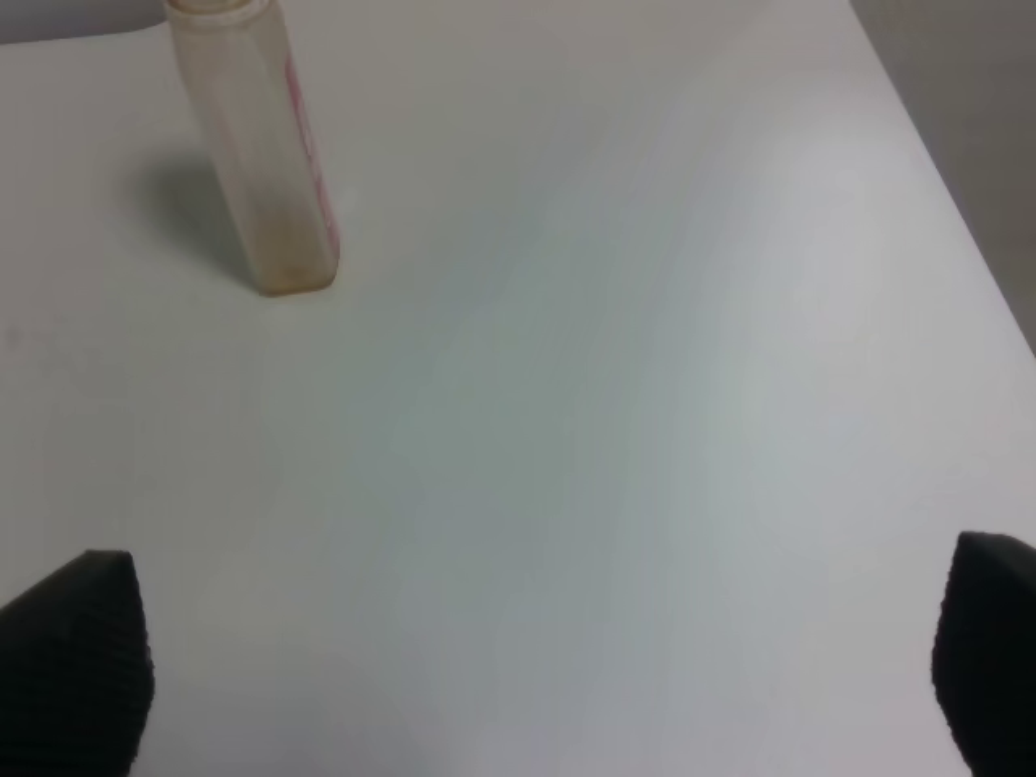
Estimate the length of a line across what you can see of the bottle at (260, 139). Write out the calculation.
Physical span ≈ 4.1 cm
Edge pixels: (211, 152), (308, 127)
Span in pixels = √((308 - 211)² + (152 - 127)²) = 100 px
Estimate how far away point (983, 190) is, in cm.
117.6
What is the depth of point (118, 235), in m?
0.494
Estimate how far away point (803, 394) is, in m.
0.421
